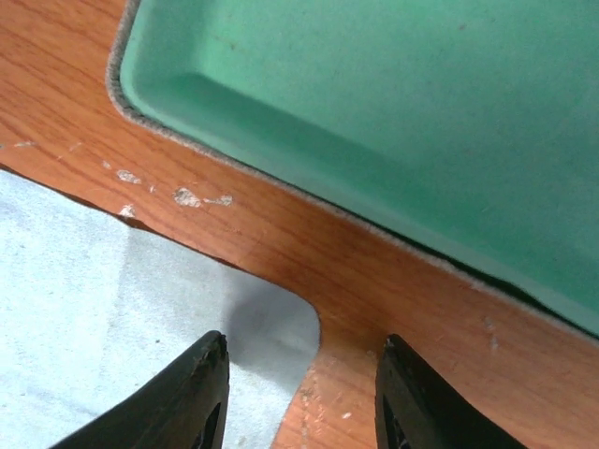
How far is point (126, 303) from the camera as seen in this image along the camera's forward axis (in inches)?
3.94

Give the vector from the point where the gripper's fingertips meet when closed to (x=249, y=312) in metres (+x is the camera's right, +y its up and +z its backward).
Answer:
(-0.015, 0.009, -0.002)

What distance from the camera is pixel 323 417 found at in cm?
10.3

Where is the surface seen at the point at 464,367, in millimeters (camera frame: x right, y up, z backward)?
(43, -38, -95)

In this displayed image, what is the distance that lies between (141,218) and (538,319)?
0.341 feet

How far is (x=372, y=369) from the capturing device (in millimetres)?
98

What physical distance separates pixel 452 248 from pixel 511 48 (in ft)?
0.147

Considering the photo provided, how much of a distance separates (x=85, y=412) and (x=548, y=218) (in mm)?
138

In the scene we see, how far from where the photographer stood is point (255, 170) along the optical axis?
0.071 m

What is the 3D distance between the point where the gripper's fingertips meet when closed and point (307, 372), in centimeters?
1.0

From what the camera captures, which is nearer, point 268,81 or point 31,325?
point 268,81

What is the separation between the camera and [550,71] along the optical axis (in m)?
0.077

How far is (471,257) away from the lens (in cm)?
7.2

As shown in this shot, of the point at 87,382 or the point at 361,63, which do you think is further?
the point at 87,382

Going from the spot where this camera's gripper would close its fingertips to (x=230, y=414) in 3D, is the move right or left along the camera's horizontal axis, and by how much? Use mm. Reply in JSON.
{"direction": "left", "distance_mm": 21}

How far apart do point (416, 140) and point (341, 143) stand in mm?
17

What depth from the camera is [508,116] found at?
80 mm

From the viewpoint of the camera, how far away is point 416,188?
0.085 m

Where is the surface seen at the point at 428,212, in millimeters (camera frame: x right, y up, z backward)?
(30, 2, -85)

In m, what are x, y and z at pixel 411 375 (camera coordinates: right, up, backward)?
(0.022, -0.030, -0.072)

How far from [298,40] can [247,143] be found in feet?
0.085

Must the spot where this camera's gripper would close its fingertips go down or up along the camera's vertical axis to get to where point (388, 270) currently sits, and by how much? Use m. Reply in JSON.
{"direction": "up", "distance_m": 0.021}

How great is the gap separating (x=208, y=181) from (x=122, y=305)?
0.043 m

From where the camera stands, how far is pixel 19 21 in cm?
8.6

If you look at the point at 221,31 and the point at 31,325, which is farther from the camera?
the point at 31,325
